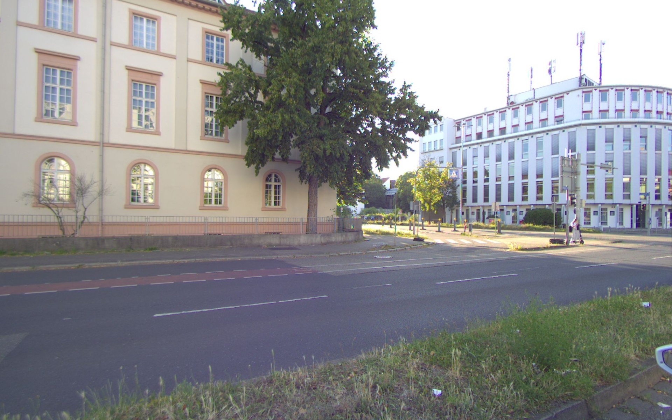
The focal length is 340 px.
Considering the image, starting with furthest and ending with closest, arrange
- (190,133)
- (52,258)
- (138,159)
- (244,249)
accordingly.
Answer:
(190,133) > (138,159) > (244,249) > (52,258)

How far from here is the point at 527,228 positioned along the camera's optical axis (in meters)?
38.7

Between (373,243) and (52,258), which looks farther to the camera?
(373,243)

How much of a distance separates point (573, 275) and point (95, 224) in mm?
19606

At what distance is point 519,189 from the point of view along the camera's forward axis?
60.8m

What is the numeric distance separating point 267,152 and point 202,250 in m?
5.42

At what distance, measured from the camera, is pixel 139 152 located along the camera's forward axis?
17.8m

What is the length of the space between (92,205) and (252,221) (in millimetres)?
7901

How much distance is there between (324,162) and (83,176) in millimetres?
11704

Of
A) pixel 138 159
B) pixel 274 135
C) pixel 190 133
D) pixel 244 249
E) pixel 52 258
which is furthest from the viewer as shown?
pixel 190 133

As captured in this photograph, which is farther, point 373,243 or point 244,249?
point 373,243

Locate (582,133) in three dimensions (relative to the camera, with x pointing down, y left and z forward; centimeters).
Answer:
(-1182, -3786, 5337)

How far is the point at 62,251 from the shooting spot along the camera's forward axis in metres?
12.7

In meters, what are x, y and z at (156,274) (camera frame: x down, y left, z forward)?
(1.54, 4.67, 8.84)

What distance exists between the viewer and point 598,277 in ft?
28.1

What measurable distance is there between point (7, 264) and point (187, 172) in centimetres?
967

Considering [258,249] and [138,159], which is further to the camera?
[138,159]

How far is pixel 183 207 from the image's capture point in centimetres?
1883

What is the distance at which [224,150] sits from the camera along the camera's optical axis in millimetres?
19921

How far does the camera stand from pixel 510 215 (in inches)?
2492

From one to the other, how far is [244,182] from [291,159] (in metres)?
3.34

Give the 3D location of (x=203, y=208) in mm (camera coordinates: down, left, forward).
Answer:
(-242, 7603, 19364)

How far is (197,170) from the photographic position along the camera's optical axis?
19179mm
